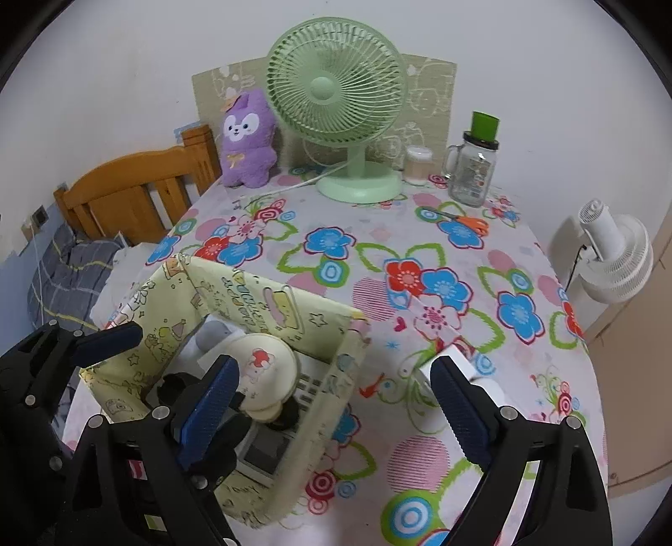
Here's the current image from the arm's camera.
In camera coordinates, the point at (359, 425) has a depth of 0.206 m.
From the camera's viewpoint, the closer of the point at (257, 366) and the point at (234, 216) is the point at (257, 366).
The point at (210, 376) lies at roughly 0.091 m from the camera.
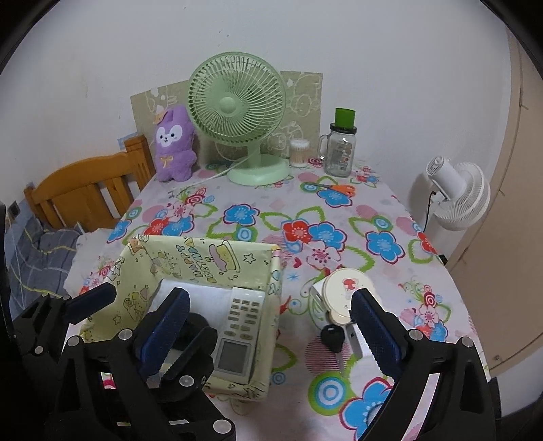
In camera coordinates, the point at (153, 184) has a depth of 0.554 m.
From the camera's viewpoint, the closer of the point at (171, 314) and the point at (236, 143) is the point at (171, 314).
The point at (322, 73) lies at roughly 0.459 m from the camera.
